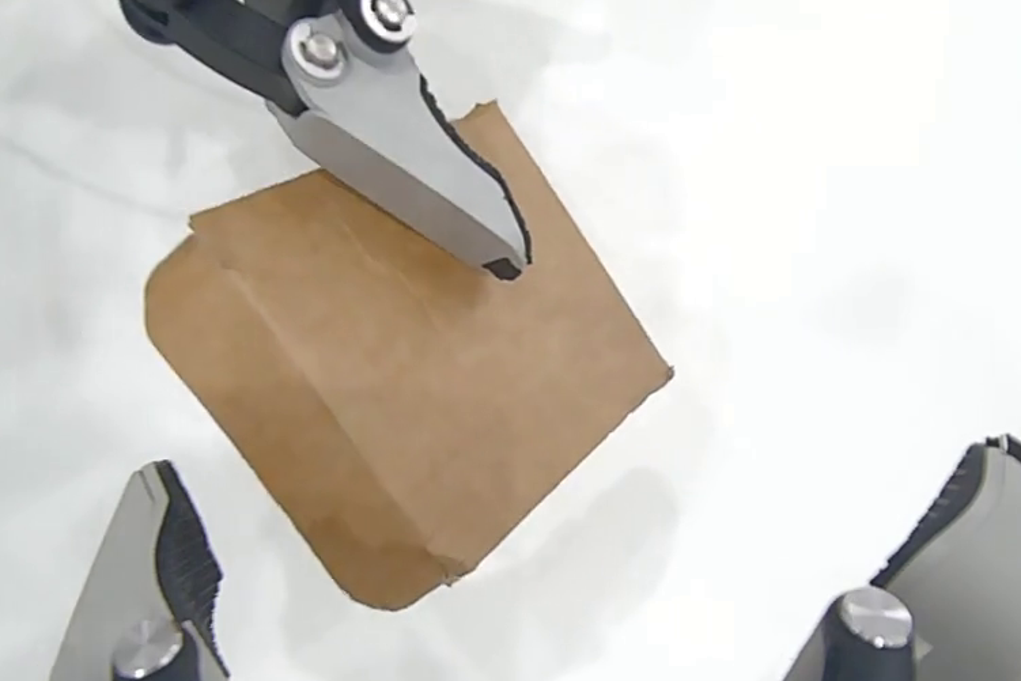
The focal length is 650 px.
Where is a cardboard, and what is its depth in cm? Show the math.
Pixel: (400, 396)
Edges: (292, 182), (537, 503)
Apparent size = √((537 − 292)² + (503 − 182)²) = 404 px
Real size ≈ 8.0 cm
Distance = focal length × real size / apparent size = 650 × 8.0 / 404 = 12.9 cm
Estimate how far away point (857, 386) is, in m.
0.26
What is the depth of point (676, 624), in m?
0.25
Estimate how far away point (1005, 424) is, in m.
0.27
